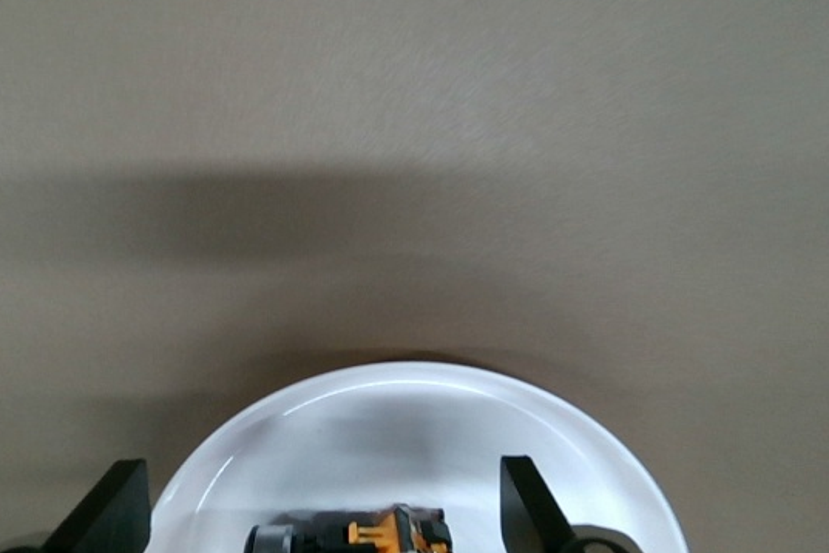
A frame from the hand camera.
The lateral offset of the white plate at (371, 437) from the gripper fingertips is 1.4 centimeters to the right.
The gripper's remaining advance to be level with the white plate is 3.4 centimeters.
